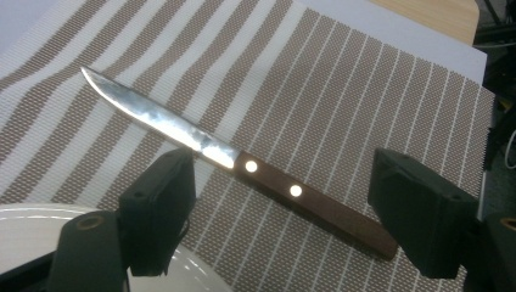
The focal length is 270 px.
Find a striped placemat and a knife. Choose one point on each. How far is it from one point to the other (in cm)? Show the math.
Striped placemat: pixel (303, 91), depth ≈ 17.7 cm
Knife: pixel (352, 226), depth ≈ 14.4 cm
Difference in the image plane ≈ 8.3 cm
Depth difference = 17.7 − 14.4 = 3.3 cm
Total distance = √(difference in the image plane² + depth difference²) = √(8.3² + 3.3²) = 8.9 cm
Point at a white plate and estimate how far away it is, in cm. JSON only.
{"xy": [33, 222], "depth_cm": 10.5}
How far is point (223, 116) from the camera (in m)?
0.166
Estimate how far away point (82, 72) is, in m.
0.164
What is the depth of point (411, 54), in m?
0.198
